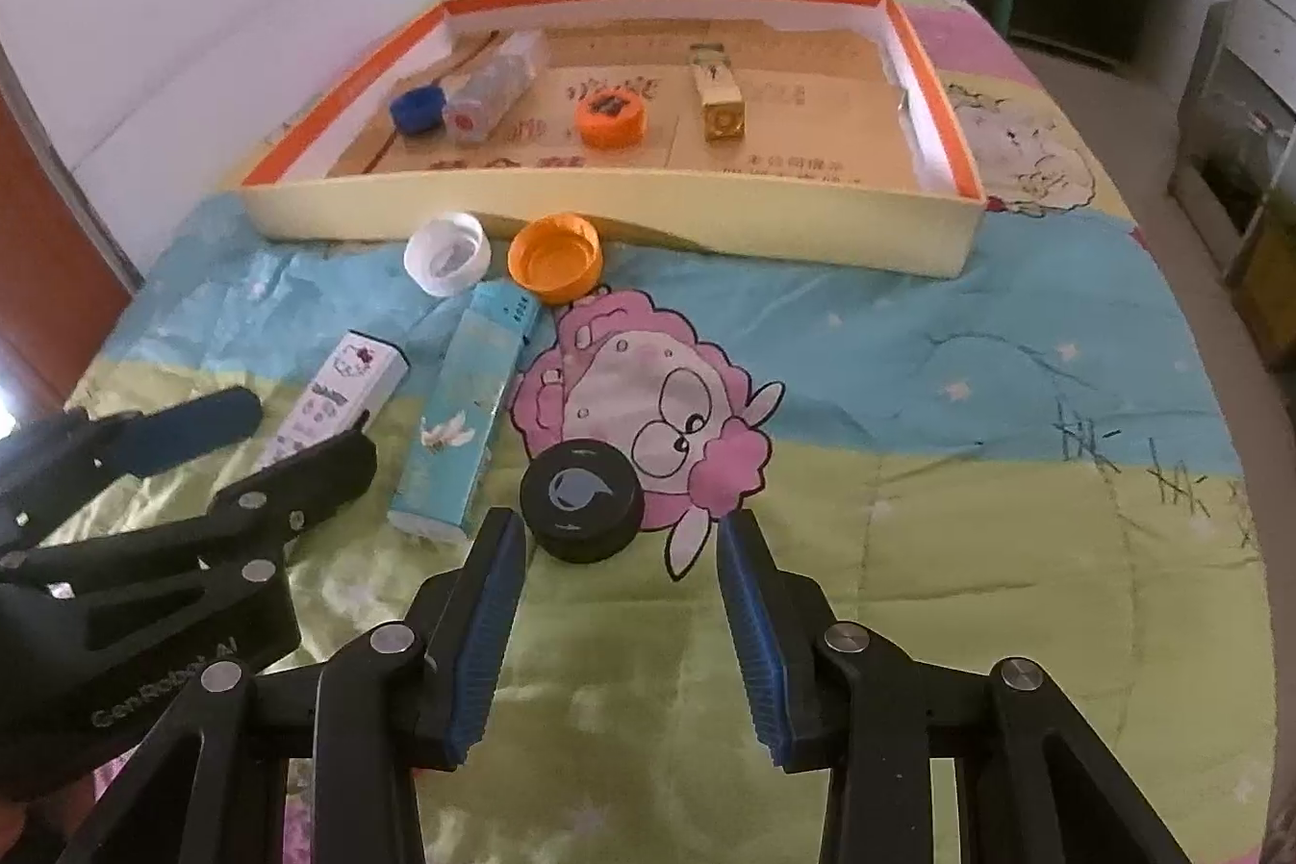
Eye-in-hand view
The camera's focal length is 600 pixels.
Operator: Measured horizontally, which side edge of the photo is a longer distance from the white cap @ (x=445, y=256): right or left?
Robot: Right
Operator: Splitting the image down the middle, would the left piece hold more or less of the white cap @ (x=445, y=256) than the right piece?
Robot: More
